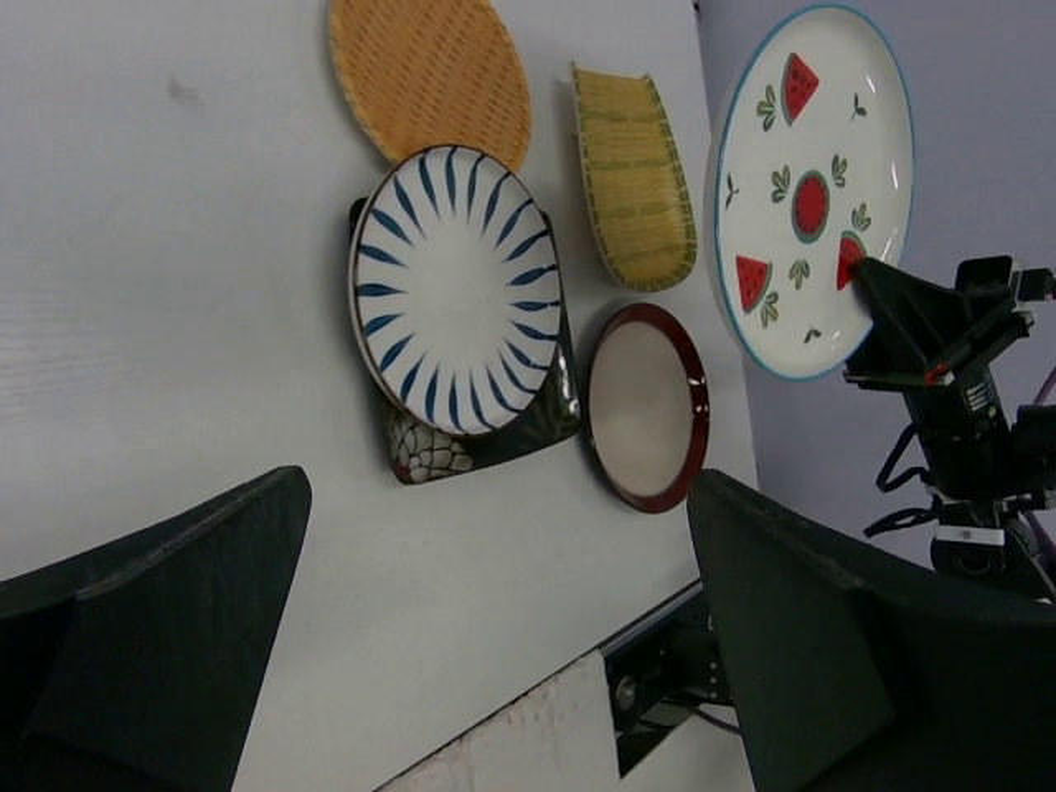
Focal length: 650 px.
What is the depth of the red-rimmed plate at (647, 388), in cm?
62.8
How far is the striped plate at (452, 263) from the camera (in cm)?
44.2
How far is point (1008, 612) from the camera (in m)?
0.062
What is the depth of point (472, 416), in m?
0.464
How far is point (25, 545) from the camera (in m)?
0.297
